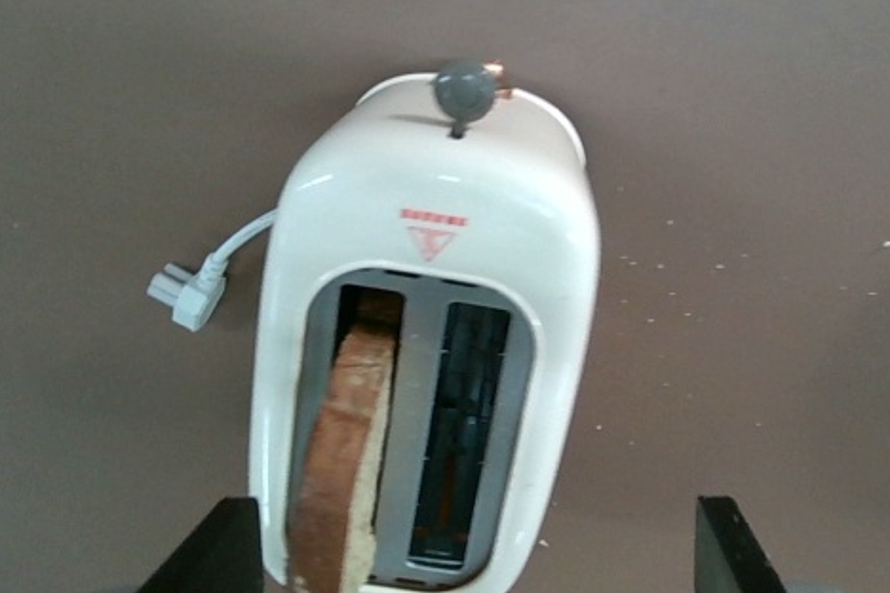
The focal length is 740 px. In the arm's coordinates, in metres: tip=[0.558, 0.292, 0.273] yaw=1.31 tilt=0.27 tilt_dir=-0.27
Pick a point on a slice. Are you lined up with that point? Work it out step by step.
Slice: at (333, 544)
Spot straight below the gripper: (499, 290)
Offset right in the image ≈ -0.052 m
Offset up in the image ≈ -0.055 m
Image right, in the arm's axes = (cos(yaw), sin(yaw)) = (cos(1.31), sin(1.31)) = (0.258, 0.966)
Image up, in the arm's axes = (-sin(yaw), cos(yaw)) = (-0.966, 0.258)
Move = offset right × image right + offset up × image up = -0.052 × (0.258, 0.966) + (-0.055) × (-0.966, 0.258) = (0.040, -0.064) m
New position = tip + move = (0.558, 0.292) + (0.040, -0.064) = (0.598, 0.228) m
Distance to move = √(0.040² + (-0.064)²) = 0.075 m
Lined up (within 0.02 m)? 0.075 ≥ 0.02, so no
